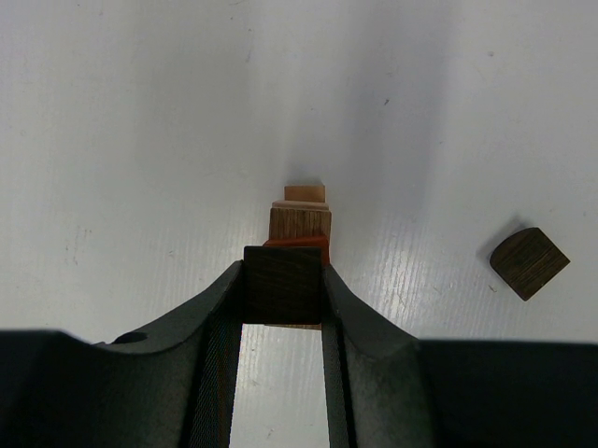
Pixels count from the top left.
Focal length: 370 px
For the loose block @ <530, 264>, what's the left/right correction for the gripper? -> 14.3 centimetres to the right
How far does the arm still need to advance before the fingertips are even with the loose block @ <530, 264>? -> 4.0 centimetres
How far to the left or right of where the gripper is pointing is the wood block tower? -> 0.6 centimetres to the right
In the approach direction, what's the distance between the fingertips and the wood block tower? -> 3.2 centimetres
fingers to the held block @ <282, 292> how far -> 1.3 centimetres
